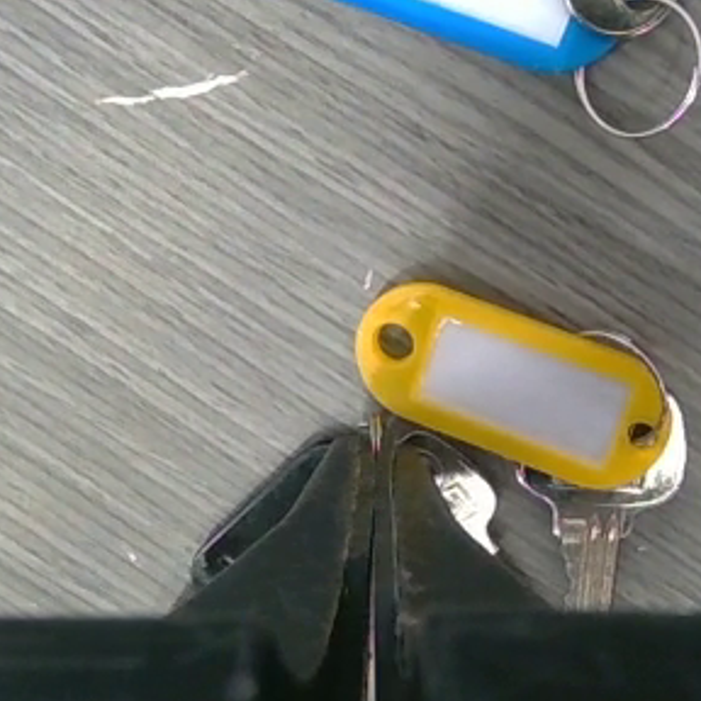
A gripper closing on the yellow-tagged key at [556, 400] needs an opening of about 2.1 cm.
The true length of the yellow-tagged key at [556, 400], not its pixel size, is 4.8 cm.
